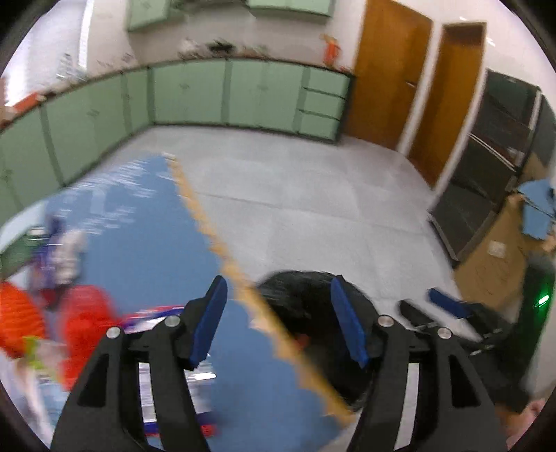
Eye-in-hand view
(1) How far are the surface at <223, 143> and the bin at <295, 299> from each other?
Solution: Approx. 1.63 m
(2) Compute the depth of the surface at <278, 120> in camera coordinates.
Solution: Approx. 1.92 m
(3) Of the two, the bin at <295, 299> and the surface at <263, 137>, which one is farther back?
Solution: The surface at <263, 137>
(4) quick q: the surface at <284, 193> under 2 m from the cam?
Solution: Yes
